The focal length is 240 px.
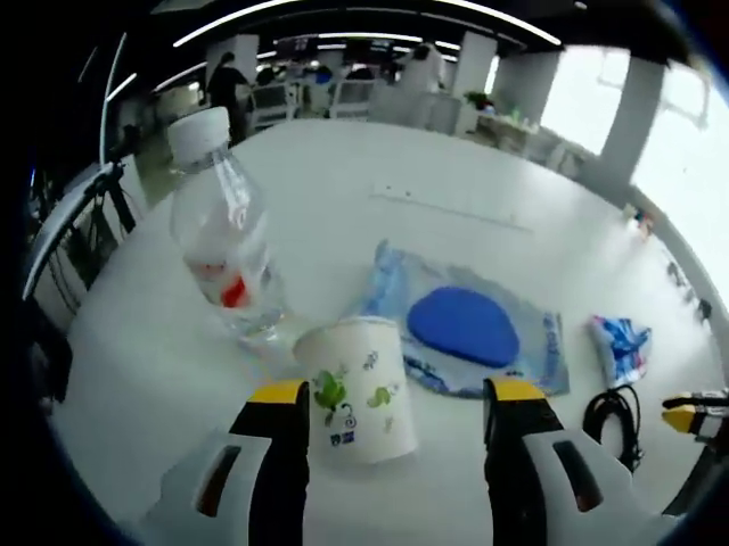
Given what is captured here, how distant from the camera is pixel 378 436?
10.7 centimetres

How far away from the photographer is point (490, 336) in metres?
0.205

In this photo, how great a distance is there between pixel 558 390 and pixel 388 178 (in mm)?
416

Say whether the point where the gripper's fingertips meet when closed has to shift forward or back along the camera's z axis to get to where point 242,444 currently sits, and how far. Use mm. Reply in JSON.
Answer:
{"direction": "back", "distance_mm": 70}

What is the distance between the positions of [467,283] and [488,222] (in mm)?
177

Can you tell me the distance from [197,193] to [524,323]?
28.3 centimetres

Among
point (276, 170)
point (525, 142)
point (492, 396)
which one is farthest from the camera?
point (525, 142)

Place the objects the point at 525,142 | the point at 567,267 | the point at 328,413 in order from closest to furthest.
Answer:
the point at 328,413 < the point at 567,267 < the point at 525,142

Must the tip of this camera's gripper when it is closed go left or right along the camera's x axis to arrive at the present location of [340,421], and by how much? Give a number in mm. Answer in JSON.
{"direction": "left", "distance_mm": 23}

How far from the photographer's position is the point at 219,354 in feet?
0.549

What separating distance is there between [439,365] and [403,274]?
0.305ft

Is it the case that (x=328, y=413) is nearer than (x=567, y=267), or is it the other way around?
(x=328, y=413)

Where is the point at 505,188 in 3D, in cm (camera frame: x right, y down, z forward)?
(27.4, -21.6, 49.1)

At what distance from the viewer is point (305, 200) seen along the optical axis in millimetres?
337

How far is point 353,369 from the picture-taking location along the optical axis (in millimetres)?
123

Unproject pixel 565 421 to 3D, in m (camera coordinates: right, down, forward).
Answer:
(0.173, 0.138, 0.158)

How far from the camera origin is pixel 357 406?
11.3 cm

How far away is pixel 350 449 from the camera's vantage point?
0.342ft

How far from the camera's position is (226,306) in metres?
0.127

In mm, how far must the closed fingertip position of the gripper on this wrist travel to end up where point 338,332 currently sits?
34

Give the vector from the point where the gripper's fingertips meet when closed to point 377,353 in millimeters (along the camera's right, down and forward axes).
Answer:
(-4, -9, 9)

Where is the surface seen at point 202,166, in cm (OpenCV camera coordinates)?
(-8.8, -5.4, 7.9)

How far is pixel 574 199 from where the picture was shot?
23.77 inches

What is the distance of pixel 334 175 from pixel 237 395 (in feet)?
1.249

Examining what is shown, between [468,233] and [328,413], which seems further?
[468,233]

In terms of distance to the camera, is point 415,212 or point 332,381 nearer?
point 332,381

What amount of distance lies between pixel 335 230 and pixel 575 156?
291.4 centimetres
